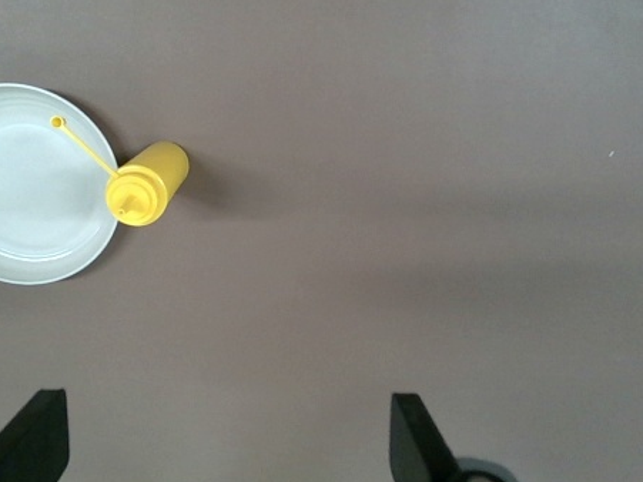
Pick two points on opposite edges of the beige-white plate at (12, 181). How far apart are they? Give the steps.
Physical size ~ 19.7 cm
Opposite edges: (15, 84), (15, 283)
Size in the image = 283 - 84 = 199 px
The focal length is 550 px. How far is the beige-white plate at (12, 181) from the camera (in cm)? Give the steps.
Distance from the camera = focal length * physical size / size in the image = 550 * 19.7 / 199 = 54.4 cm
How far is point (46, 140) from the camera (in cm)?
53.8
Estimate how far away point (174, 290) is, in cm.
58.3
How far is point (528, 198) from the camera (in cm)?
56.4
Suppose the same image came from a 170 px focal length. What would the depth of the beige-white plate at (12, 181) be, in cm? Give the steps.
Distance from the camera = focal length * physical size / size in the image = 170 * 19.7 / 199 = 16.8 cm
